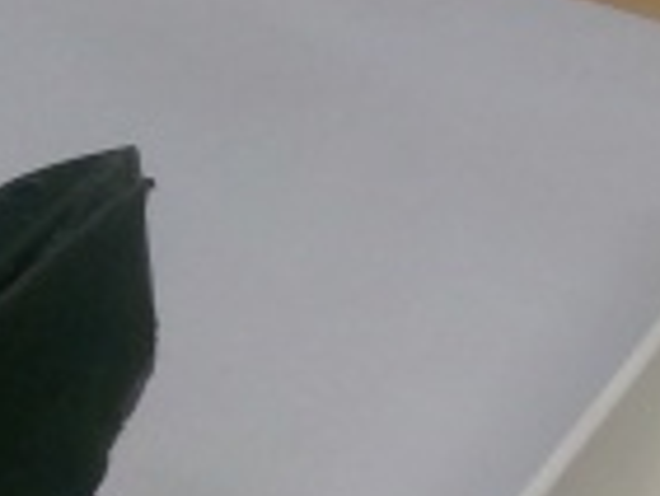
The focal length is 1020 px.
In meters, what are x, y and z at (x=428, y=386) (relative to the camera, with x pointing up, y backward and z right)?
(-0.038, -0.289, 0.029)

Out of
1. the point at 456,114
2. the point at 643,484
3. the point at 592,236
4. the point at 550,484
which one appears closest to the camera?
the point at 550,484

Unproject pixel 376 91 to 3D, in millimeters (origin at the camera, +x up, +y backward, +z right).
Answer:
(64, -410, 20)

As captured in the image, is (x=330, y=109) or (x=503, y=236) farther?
(x=330, y=109)

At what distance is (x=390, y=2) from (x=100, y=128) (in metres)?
0.15

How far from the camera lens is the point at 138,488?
27.2 centimetres

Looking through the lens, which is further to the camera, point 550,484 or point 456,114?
point 456,114

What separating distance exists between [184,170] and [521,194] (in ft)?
0.40

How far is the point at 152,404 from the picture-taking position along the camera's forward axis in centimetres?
29.3

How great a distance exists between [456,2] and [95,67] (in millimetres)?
163

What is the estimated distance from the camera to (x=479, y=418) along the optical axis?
0.914 feet

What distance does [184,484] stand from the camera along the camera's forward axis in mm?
271

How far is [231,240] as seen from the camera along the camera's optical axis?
34.4cm

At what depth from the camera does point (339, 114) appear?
15.64 inches

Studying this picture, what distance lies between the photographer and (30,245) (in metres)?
0.08

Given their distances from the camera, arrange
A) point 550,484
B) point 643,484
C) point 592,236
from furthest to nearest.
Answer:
point 592,236, point 643,484, point 550,484

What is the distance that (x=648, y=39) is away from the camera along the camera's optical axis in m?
0.43

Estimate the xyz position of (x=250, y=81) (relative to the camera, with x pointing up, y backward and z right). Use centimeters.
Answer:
(6.9, -42.2, -3.1)

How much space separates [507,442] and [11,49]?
0.29 metres

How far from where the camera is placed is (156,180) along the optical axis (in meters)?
0.37

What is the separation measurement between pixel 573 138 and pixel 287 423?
0.540 feet

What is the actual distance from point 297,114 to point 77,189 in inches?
12.46
